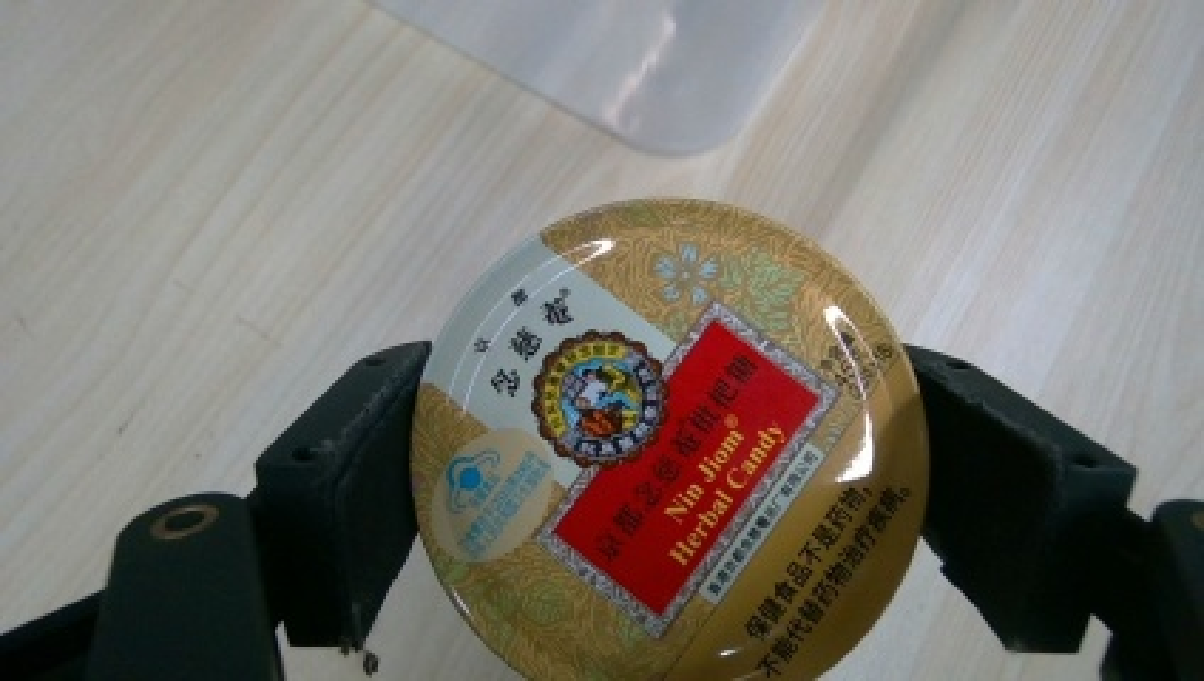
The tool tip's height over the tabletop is 3.2 inches.
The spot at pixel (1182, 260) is 0.0 inches above the tabletop.
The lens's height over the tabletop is 7.5 inches.
